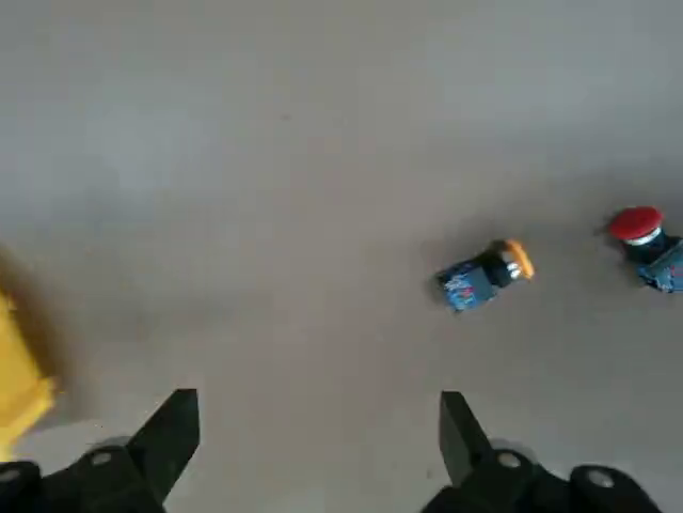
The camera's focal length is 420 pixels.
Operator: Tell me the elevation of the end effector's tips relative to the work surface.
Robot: 9.2 in
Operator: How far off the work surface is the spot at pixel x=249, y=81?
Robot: 0.0 in
